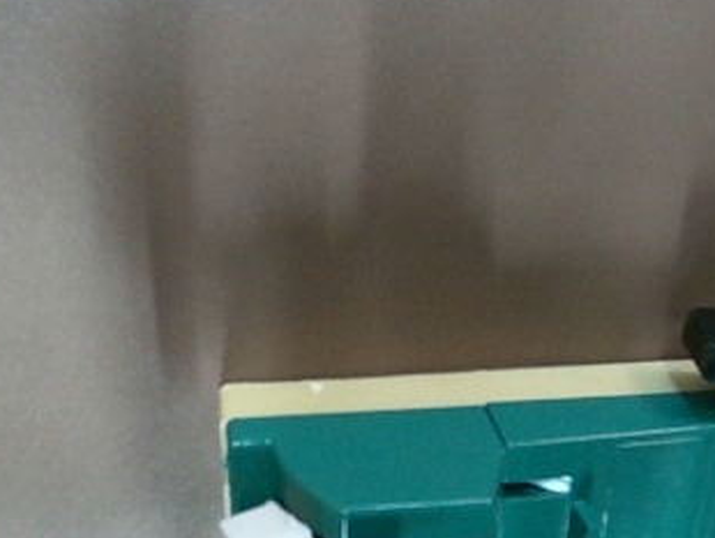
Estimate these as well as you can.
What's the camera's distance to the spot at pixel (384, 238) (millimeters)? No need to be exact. About 182 millimeters from the camera.
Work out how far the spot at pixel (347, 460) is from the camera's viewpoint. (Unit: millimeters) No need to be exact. 160 millimeters.
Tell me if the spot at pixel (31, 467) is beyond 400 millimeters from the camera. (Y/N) N
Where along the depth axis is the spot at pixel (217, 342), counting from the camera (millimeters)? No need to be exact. That's 183 millimeters.
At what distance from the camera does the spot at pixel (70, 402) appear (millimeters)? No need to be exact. Approximately 183 millimeters.
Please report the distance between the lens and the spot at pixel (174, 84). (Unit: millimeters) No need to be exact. About 166 millimeters from the camera.
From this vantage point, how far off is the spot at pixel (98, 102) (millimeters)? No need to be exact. Close to 164 millimeters.
